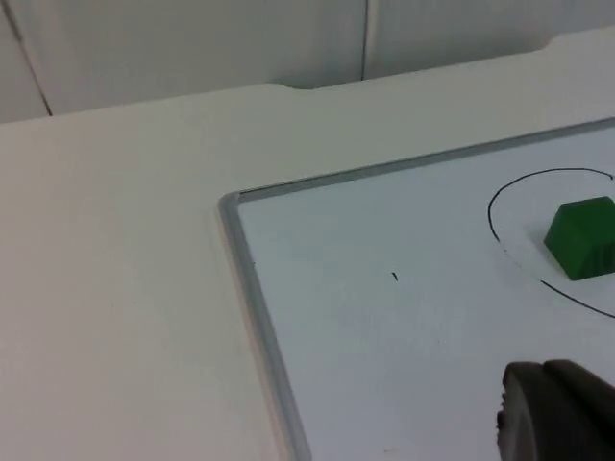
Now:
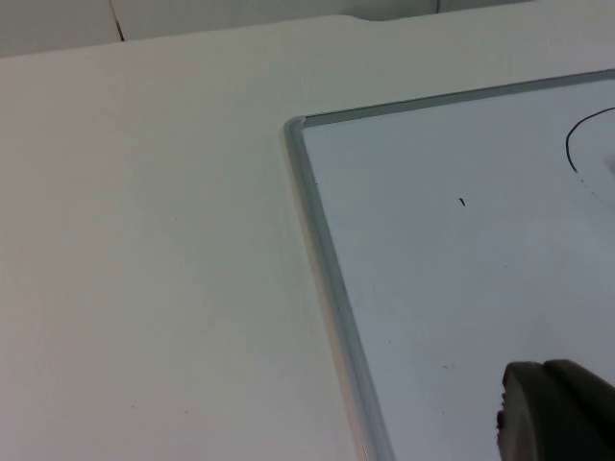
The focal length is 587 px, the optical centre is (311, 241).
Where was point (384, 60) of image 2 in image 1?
[315, 131]
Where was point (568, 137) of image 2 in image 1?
[490, 205]
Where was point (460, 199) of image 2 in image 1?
[393, 273]
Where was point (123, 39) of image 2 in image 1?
[50, 114]
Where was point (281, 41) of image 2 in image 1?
[212, 112]
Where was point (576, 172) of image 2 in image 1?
[498, 241]
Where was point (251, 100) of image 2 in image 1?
[184, 175]
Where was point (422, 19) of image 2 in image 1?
[349, 88]
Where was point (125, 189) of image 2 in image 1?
[55, 277]
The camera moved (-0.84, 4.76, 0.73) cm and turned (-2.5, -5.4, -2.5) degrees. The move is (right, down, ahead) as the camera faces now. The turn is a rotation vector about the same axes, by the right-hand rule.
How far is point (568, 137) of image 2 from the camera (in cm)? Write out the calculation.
Match in image 1: (490, 205)
Lens distortion: small
Corrected for the turn = (490, 205) rotated by (2.5, 5.4, 2.5) degrees = (555, 187)
Parallax in y = 187 - 137 = 50 px
Pixels from centre = 187 - 241 = -54 px
Depth = (focal length × move down - pixels from centre × move ahead) / parallax = (587 × 4.76 - (-54) × 0.73) / 50 = (2794.12 - (-39.42)) / 50 = 2833.54 / 50 = 56.7 cm
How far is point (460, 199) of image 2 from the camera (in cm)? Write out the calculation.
Match in image 1: (393, 273)
Lens distortion: small
Corrected for the turn = (393, 273) rotated by (2.5, 5.4, 2.5) degrees = (449, 253)
Parallax in y = 253 - 199 = 54 px
Pixels from centre = 253 - 241 = 12 px
Depth = (focal length × move down - pixels from centre × move ahead) / parallax = (587 × 4.76 - 12 × 0.73) / 54 = (2794.12 - 8.76) / 54 = 2785.36 / 54 = 51.6 cm
